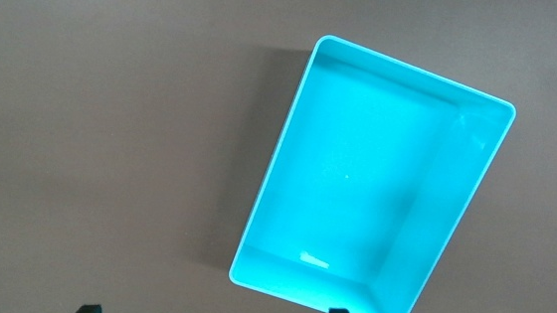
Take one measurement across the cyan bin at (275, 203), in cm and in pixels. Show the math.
True size ~ 25.0 cm
Opposite edges: (273, 155), (457, 225)
Size in the image = sqrt((457 - 273)**2 + (225 - 155)**2) = 197 px
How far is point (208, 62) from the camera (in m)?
0.521
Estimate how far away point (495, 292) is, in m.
0.598
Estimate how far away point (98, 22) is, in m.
0.512
